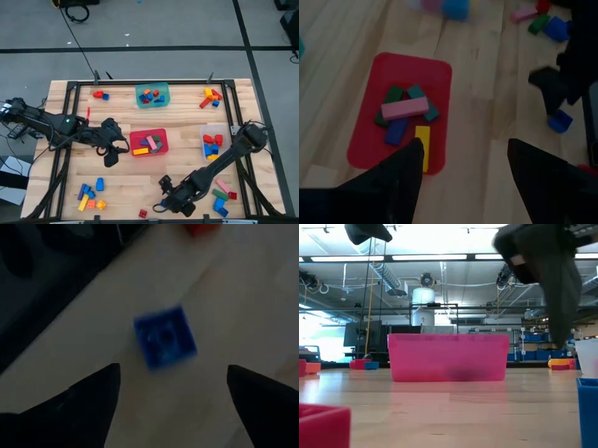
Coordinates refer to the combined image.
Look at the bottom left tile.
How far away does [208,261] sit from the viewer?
15.6cm

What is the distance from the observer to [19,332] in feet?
0.456

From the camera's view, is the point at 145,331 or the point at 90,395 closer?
the point at 90,395

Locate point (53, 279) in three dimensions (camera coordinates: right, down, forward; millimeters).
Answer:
(-68, -40, 145)

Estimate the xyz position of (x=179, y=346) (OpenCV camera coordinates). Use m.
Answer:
(0.019, 0.006, 0.126)

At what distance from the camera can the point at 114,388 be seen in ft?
0.340

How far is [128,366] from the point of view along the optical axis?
0.464 feet

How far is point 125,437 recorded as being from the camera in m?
0.135

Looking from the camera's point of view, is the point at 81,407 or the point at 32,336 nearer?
the point at 81,407

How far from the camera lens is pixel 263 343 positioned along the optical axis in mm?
150

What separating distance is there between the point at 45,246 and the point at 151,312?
0.090 meters

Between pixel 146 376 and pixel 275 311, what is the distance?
0.367 feet

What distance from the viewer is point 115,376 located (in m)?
0.105

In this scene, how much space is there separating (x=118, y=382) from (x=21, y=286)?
0.099 metres

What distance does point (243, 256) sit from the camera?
0.159 m

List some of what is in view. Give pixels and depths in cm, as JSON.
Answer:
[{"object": "small blue plastic cube", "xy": [166, 339], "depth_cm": 12.5}]

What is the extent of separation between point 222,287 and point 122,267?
7.8 cm

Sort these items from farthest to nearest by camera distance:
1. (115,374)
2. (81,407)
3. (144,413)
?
(144,413), (115,374), (81,407)
